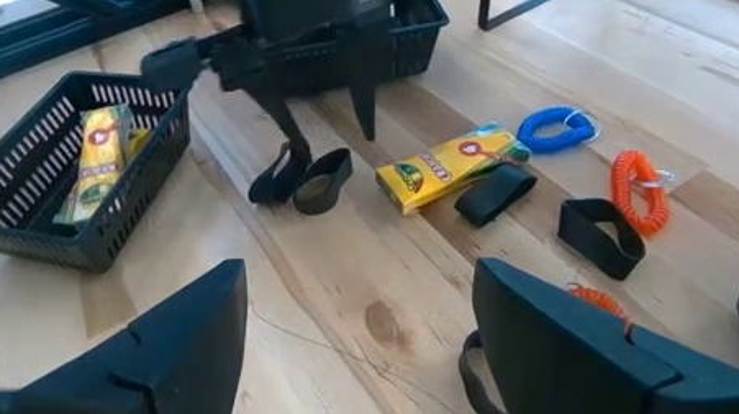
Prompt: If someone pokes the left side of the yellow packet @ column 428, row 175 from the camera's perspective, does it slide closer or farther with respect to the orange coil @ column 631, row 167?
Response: closer

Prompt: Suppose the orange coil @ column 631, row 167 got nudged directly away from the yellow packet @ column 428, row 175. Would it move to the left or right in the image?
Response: right

